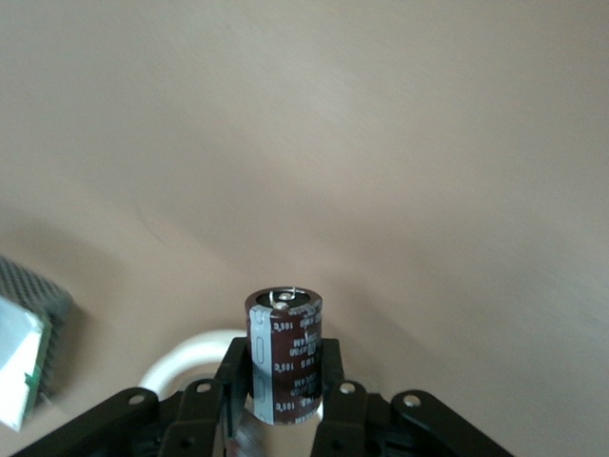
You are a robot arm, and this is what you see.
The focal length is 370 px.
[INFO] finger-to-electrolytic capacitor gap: 36 mm.
